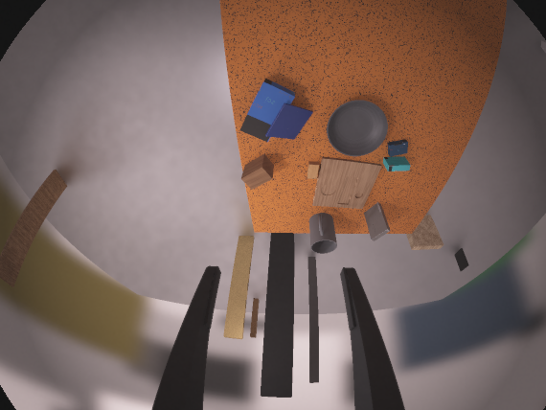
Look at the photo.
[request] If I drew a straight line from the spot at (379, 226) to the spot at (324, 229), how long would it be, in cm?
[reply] 17.0
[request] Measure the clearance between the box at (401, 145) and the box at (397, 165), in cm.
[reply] 1.0
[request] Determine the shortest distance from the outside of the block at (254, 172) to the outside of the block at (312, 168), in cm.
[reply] 8.7
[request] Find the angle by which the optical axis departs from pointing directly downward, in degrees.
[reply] 47
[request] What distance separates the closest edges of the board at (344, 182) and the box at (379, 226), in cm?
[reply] 2.6
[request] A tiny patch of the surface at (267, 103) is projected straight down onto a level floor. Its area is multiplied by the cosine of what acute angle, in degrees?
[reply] 0
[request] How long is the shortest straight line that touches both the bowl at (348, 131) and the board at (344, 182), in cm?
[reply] 3.6
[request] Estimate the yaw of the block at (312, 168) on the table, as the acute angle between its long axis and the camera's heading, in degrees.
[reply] 4
